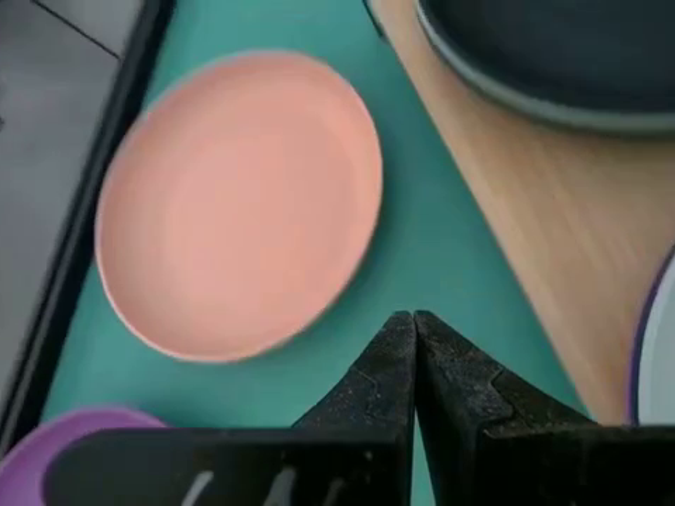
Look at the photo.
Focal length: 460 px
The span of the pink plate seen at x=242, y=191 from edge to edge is 19.1 cm.
